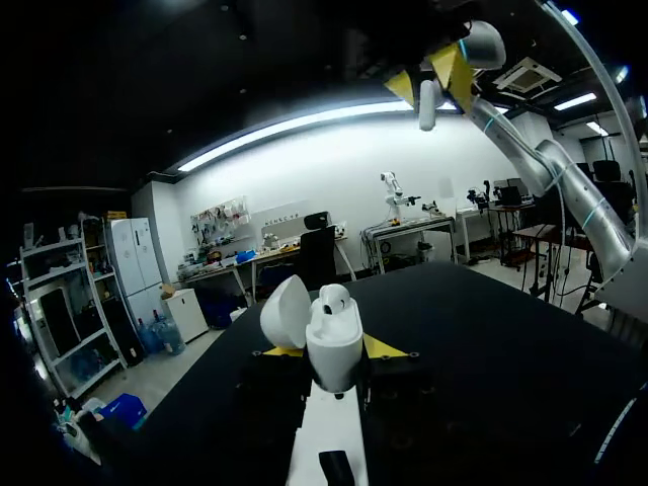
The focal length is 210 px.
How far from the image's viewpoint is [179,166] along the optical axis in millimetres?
2473

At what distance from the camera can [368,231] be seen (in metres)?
2.543

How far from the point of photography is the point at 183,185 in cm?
305.0

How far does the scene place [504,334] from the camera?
9.10 inches

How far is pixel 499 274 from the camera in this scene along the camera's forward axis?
1978 mm

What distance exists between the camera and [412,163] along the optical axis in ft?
9.450

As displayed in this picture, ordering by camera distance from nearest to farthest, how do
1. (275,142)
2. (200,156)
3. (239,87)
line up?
(239,87) < (200,156) < (275,142)

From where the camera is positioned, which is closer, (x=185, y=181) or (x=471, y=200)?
(x=471, y=200)

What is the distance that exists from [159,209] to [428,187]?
4.414 metres

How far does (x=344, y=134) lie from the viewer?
288.5 centimetres

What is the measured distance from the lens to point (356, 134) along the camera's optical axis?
2.875 metres

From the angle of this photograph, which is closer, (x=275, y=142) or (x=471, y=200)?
(x=471, y=200)

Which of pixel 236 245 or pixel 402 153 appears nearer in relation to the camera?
pixel 402 153

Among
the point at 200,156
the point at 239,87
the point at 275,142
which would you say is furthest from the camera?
the point at 275,142

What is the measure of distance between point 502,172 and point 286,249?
3.899 meters

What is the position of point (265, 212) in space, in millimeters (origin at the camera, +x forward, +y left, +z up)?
(3053, 1104, 646)

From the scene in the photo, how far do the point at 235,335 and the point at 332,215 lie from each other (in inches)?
105.30

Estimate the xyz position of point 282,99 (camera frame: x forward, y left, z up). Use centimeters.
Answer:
(236.8, 79.3, 220.0)

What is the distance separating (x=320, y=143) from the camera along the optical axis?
291.7cm

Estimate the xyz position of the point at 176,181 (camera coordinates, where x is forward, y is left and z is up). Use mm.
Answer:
(3045, 3108, 1403)

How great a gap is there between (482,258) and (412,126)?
7.571ft

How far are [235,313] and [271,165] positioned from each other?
7.250ft

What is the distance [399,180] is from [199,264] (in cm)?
331.5
